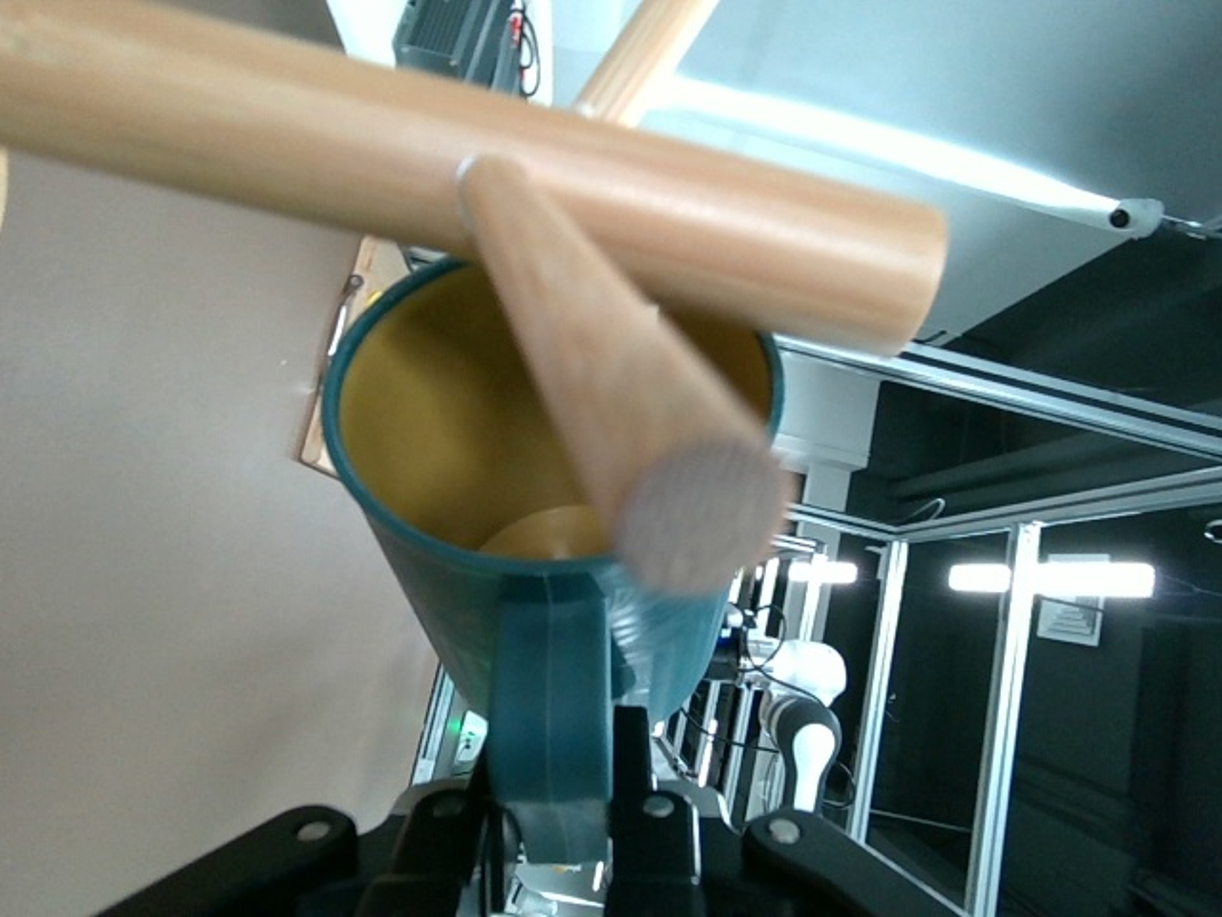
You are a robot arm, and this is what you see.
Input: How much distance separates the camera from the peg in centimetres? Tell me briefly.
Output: Looking through the camera, the peg is about 7.1 centimetres away.
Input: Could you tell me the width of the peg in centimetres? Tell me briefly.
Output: The true width of the peg is 1.6 centimetres.
